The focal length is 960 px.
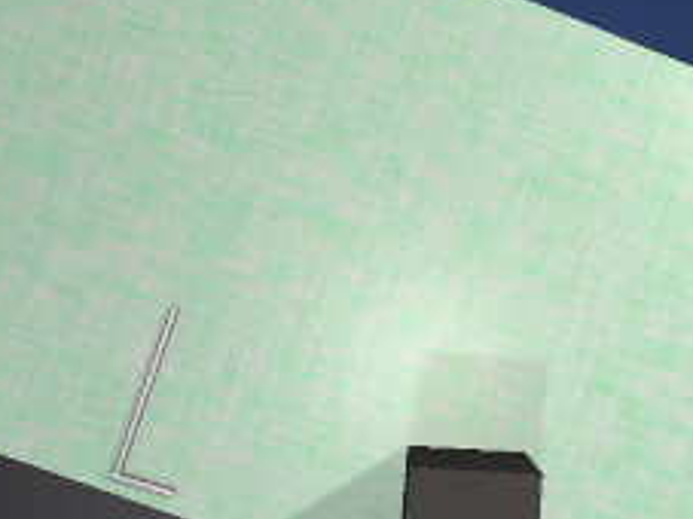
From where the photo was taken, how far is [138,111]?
43.3cm

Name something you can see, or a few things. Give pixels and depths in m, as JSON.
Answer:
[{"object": "hex key", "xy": [138, 413], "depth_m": 0.426}]

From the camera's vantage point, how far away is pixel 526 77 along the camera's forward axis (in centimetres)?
42.5

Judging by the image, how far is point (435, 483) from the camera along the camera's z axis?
370mm

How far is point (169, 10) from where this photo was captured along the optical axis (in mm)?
434

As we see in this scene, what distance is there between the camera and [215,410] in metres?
0.428

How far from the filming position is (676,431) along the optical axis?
41.6 centimetres

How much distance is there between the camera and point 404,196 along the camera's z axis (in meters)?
0.426
